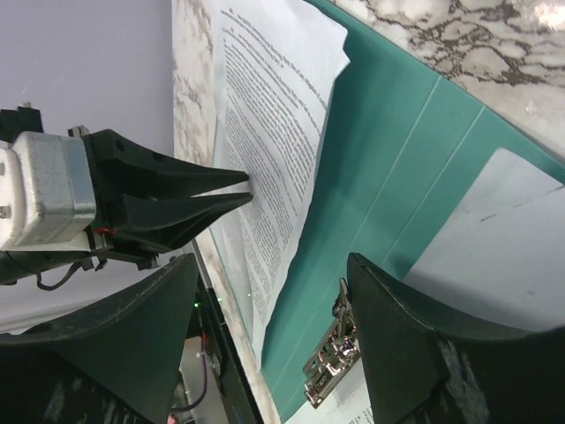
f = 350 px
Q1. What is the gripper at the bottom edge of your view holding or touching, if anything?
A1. Its fingers are apart, and the right one seems to be against a shiny metal clip.

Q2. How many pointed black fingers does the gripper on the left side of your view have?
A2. It has two pointed black fingers.

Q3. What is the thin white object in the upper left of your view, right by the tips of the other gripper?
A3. Printed paper

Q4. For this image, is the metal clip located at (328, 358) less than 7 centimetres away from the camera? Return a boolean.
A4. false

